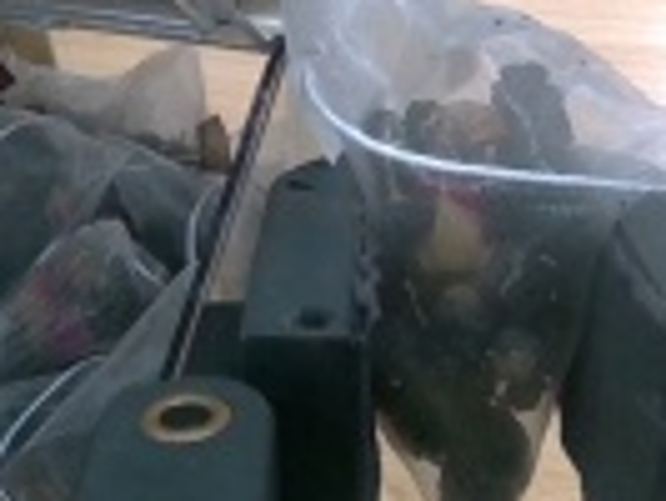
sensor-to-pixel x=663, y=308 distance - 8cm
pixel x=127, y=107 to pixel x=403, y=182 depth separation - 16cm
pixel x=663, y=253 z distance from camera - 8cm
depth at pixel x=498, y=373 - 9cm
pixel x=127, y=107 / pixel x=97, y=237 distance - 5cm
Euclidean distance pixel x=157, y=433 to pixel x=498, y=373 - 3cm
